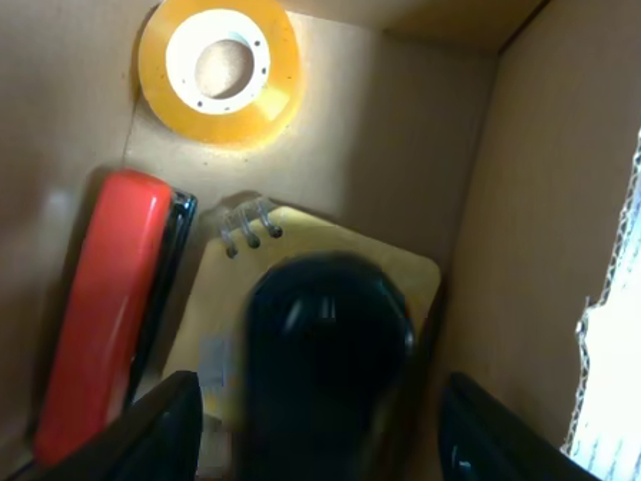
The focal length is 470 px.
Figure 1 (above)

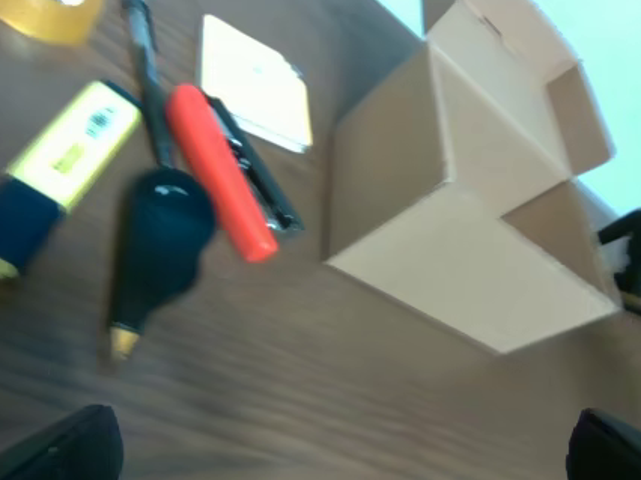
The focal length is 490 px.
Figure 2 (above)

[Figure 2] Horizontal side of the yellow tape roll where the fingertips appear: right
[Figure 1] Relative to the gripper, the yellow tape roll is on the left.
